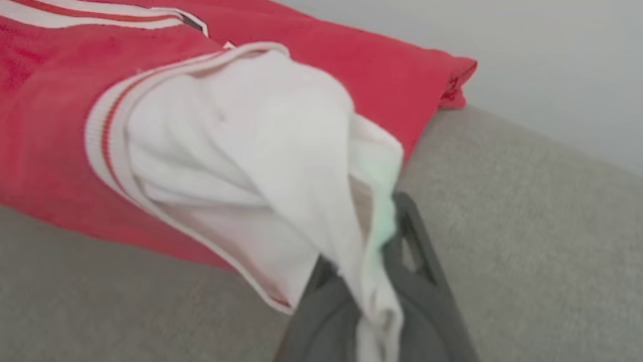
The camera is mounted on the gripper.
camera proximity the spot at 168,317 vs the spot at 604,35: The spot at 168,317
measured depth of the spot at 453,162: 11.7 inches
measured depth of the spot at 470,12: 16.1 inches
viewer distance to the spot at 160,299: 9.3 inches
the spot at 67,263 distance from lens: 9.7 inches
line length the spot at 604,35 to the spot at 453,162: 7.9 inches
